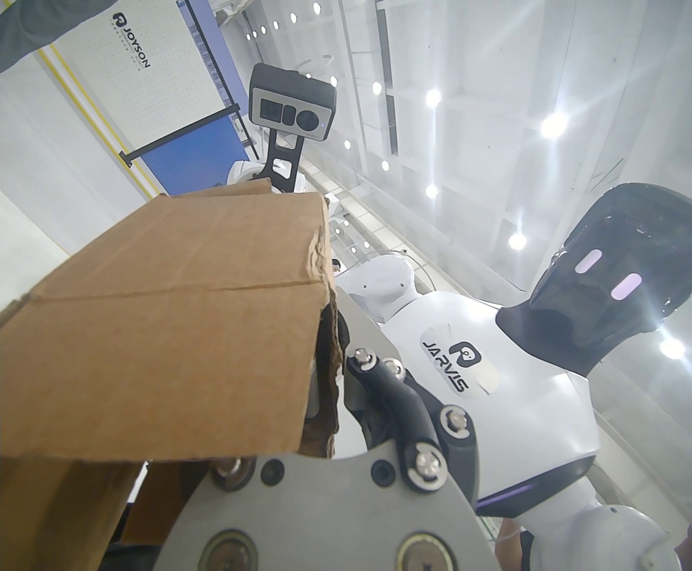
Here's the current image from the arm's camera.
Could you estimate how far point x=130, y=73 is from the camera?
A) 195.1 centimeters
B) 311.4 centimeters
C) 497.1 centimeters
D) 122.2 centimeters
A
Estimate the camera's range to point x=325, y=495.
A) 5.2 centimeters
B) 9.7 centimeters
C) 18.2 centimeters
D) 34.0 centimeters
A
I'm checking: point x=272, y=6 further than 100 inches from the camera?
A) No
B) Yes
B
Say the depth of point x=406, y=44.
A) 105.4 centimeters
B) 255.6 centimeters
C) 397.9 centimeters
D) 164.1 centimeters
C
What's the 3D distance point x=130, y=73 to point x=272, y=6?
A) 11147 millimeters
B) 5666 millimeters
B
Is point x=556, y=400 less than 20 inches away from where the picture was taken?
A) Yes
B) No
A
